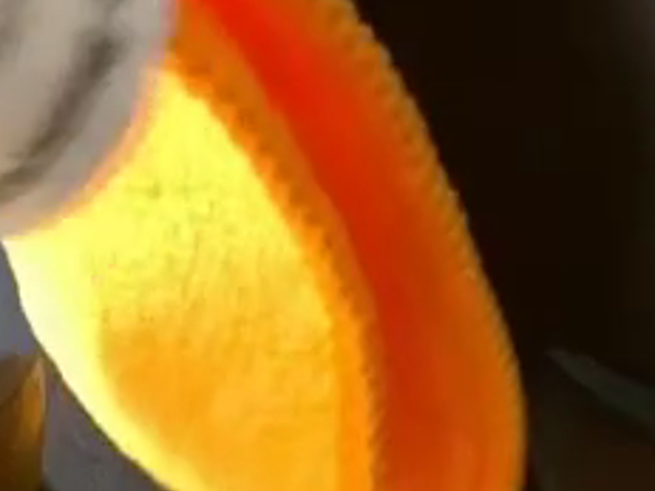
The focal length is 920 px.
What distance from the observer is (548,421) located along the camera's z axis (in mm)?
104

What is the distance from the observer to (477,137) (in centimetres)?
14.6

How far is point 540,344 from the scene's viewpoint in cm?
13.4

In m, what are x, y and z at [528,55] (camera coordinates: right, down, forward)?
(0.030, -0.029, 0.145)

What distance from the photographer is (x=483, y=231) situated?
0.141 m

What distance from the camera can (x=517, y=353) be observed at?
13.4 centimetres

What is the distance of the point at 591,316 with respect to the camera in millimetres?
132

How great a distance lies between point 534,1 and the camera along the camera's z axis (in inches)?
5.78

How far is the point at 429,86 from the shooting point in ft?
0.496

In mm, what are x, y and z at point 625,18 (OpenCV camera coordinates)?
(43, -33, 140)

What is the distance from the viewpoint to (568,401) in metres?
0.100

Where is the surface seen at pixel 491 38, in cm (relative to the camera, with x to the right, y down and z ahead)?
(2.5, -3.3, 14.9)
